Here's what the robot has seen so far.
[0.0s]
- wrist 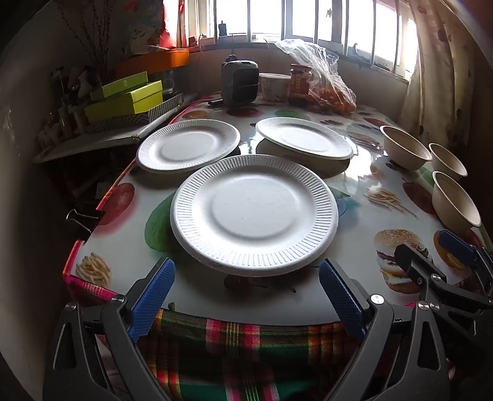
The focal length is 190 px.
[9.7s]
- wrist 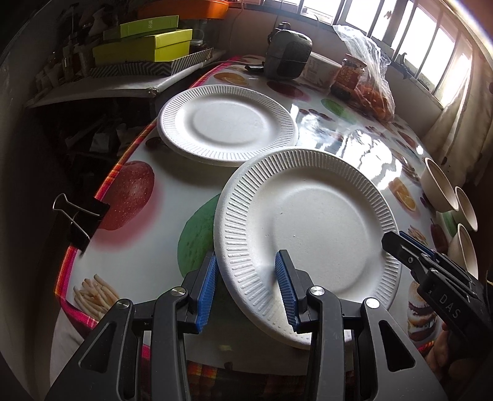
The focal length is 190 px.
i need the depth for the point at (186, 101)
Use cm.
Approx. 22.3 cm.
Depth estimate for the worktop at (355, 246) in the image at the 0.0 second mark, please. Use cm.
Approx. 16.1 cm.
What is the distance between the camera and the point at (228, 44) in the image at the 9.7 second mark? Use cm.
Approx. 52.6 cm.
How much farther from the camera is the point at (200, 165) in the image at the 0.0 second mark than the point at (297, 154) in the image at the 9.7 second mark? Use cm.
7.4 cm.
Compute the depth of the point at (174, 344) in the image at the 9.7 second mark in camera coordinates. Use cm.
Approx. 4.8 cm.
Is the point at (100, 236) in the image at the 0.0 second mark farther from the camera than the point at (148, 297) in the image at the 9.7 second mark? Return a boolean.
True
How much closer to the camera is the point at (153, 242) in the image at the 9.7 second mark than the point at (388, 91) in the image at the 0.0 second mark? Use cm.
44.3 cm.
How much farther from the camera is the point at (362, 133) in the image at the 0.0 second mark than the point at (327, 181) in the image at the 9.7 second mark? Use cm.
21.2 cm.
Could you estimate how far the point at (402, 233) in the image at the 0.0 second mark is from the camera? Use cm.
Approx. 16.8 cm.
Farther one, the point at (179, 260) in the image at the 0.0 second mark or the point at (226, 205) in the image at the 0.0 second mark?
The point at (226, 205) in the image at the 0.0 second mark.
